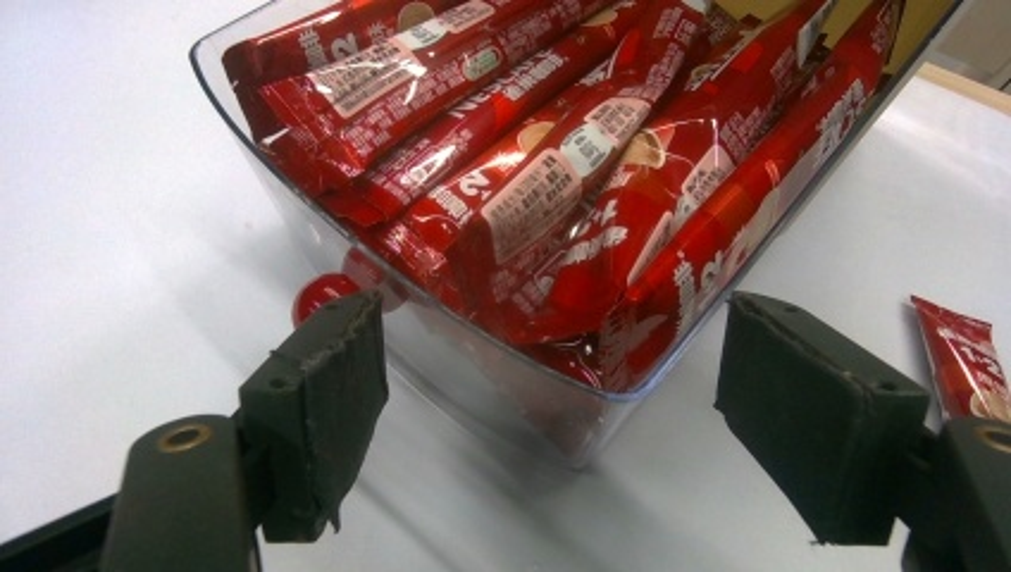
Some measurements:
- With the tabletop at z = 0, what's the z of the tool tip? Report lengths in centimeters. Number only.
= 3.8
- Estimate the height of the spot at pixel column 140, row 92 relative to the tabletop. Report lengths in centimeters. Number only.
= 0.0
